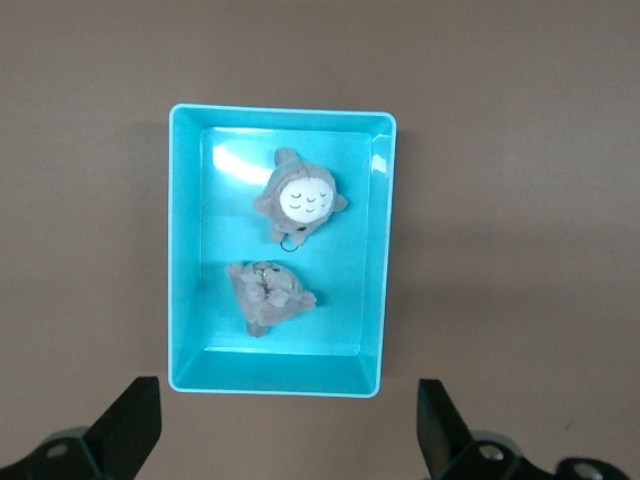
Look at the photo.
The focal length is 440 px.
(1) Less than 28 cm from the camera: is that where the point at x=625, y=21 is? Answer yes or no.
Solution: No
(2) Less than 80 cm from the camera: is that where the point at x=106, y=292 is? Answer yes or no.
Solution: Yes
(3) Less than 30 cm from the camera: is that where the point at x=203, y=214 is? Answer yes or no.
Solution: No
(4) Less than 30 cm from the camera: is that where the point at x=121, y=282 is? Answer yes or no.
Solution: No
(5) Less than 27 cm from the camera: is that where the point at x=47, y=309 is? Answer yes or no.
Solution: No
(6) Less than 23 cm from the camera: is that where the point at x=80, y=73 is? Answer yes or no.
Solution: No
